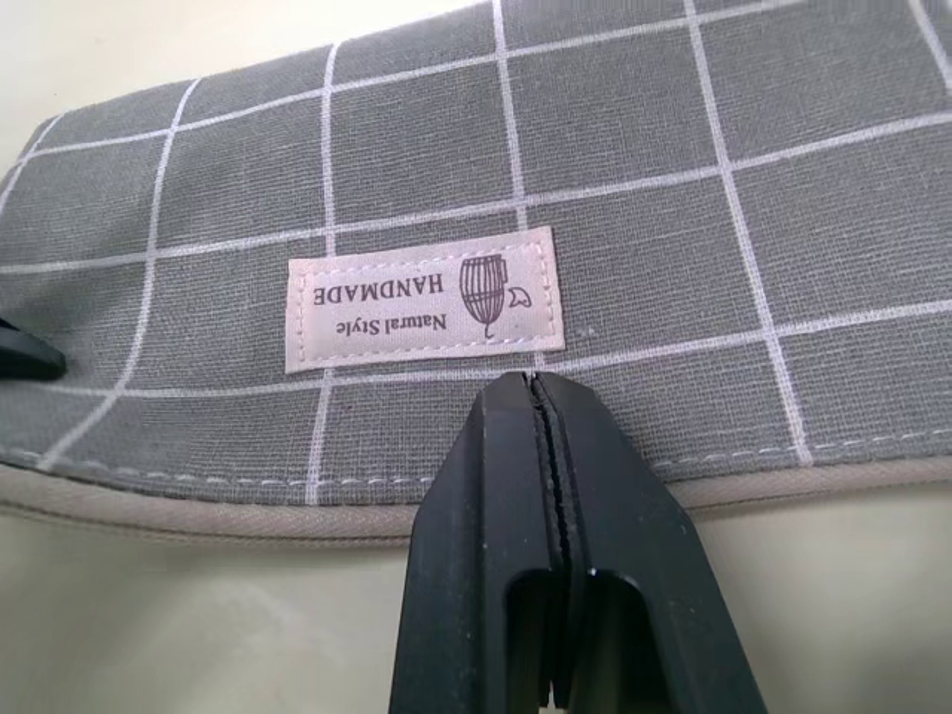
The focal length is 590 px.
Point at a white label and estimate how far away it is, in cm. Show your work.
Location: (426, 316)
Edges: (285, 311), (558, 288)
Span in the image = √((558 − 285)² + (311 − 288)²) = 274 px
True span ≈ 5.3 cm
Depth = focal length × true span ÷ span in the image = 590 × 5.3 ÷ 274 = 11.4 cm
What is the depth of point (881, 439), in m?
0.08
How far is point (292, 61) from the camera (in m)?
0.14
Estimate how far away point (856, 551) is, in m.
0.09
